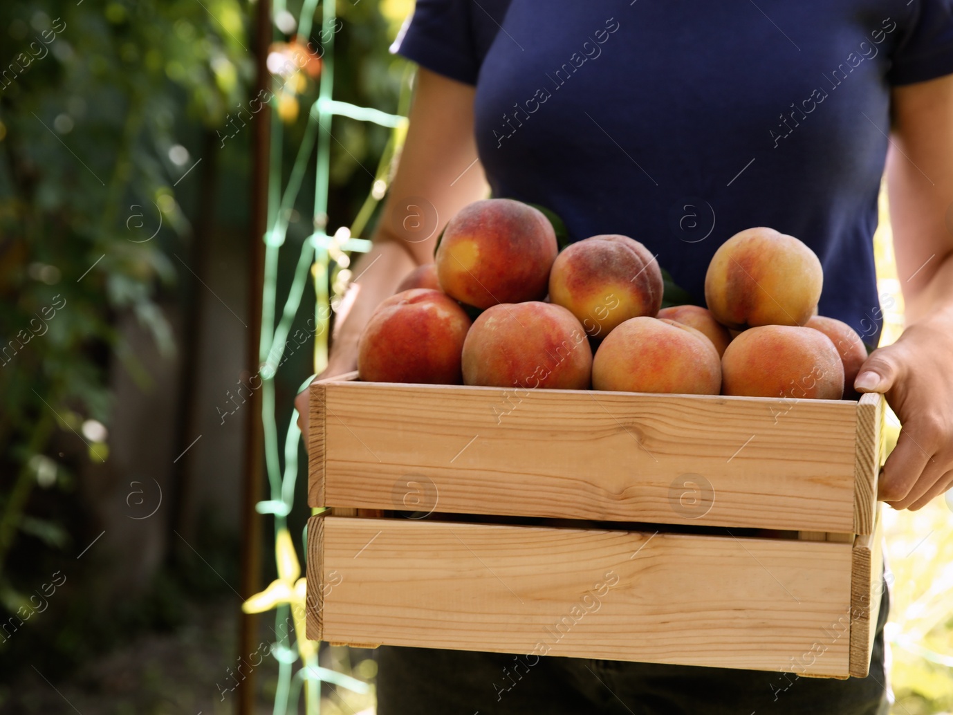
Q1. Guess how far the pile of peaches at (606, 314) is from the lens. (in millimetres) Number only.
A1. 852

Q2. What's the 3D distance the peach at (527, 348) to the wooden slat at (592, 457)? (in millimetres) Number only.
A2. 81

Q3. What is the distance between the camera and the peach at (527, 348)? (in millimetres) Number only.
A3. 803

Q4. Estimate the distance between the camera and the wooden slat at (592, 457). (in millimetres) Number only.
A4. 766

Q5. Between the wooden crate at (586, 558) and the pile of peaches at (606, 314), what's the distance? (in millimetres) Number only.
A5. 163

